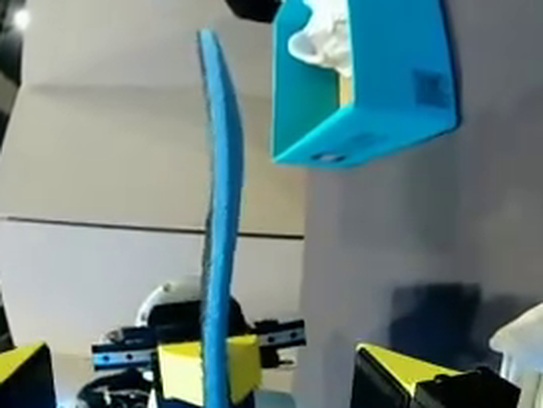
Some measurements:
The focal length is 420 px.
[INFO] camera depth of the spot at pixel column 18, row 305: 1.7 metres
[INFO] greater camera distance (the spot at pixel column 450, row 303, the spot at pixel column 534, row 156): The spot at pixel column 450, row 303
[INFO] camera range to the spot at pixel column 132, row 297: 1.7 metres
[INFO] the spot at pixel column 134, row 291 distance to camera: 1.7 metres
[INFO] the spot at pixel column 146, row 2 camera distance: 1.7 metres
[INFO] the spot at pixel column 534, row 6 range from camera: 0.3 metres
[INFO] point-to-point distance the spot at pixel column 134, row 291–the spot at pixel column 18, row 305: 0.6 metres
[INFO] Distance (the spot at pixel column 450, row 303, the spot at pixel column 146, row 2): 1.8 metres
